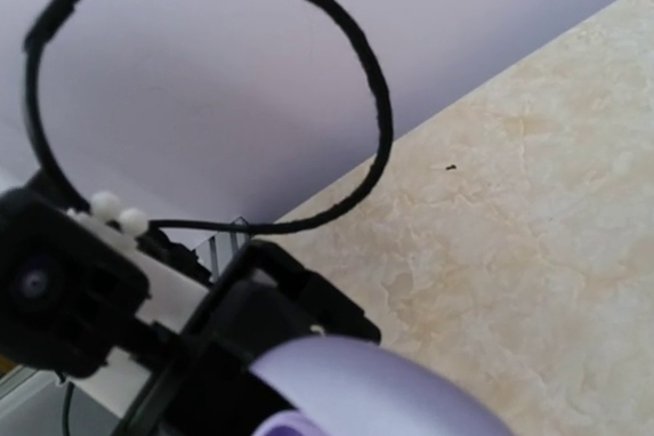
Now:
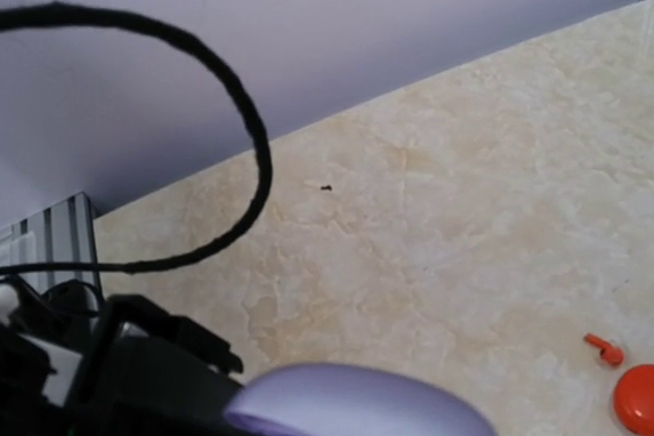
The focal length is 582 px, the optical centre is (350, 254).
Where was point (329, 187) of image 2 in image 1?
[453, 166]
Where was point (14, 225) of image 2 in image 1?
hidden
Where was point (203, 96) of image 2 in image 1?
[330, 110]
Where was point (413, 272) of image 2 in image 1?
[538, 225]
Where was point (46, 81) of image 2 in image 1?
[189, 120]
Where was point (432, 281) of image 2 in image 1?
[557, 230]
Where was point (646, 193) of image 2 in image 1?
out of view
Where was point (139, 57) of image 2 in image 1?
[265, 85]
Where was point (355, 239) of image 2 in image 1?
[481, 206]
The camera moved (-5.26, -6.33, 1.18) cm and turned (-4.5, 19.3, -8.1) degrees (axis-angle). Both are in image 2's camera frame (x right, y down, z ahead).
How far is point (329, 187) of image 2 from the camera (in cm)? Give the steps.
In image 1: (453, 166)
Lens distortion: small
With the camera's turn undone = (453, 166) rotated by (4.5, -19.3, 8.1) degrees = (271, 121)
Disparity in y = 121 - 187 = -66 px
Pixels from centre = 121 - 254 = -133 px
Depth = (focal length × move down - pixels from centre × move ahead) / disparity = (582 × (-6.33) - (-133) × 1.18) / (-66) = (-3684.06 - (-156.94)) / (-66) = -3527.12 / (-66) = 53.4 cm
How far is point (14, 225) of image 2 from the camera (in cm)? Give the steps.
In image 1: hidden, so can't triangulate
Depth by eye ≈ 58.0 cm
